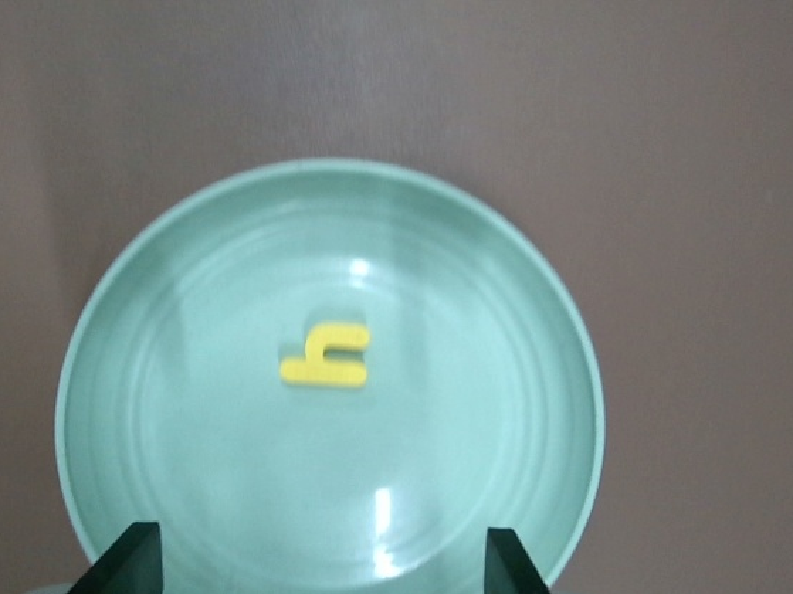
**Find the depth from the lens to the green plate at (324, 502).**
approximately 22.3 centimetres

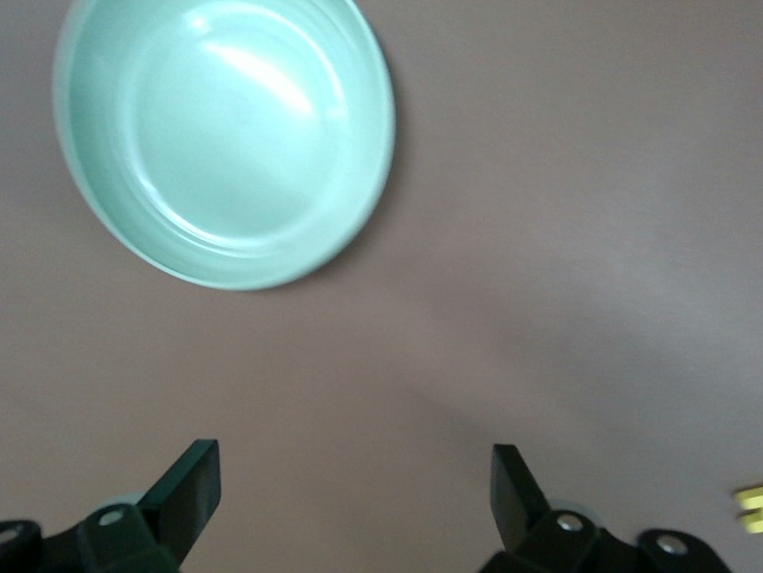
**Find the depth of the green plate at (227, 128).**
approximately 28.9 centimetres

